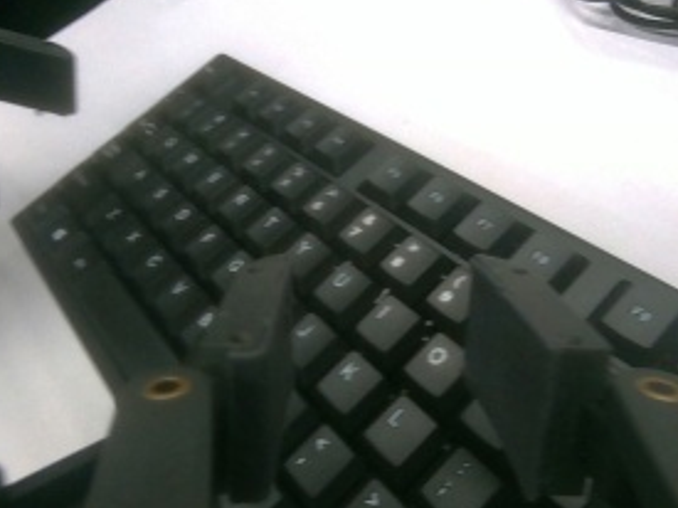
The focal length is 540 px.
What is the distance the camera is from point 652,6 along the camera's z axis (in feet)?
0.709

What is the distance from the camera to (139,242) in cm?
19.9

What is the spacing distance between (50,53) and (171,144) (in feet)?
0.182

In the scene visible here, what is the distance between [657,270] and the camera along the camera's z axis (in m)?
0.161

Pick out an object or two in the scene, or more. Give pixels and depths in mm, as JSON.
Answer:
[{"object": "keys", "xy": [383, 336], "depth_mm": 146}]

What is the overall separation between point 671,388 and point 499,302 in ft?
0.088

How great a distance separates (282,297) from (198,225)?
117 mm

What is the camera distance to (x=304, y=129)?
207mm

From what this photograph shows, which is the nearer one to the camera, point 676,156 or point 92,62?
point 676,156

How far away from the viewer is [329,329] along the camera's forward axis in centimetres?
15.3

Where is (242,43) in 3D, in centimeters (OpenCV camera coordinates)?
(-5.5, -12.0, 30.6)

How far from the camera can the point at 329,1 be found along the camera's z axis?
0.309 meters

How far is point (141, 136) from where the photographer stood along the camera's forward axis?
0.785ft

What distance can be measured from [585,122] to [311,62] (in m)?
0.137

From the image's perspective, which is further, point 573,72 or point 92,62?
point 92,62

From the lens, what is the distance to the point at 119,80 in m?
0.319

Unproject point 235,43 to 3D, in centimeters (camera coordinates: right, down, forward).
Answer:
(-6.0, -12.1, 30.9)

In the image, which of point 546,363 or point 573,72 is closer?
point 546,363
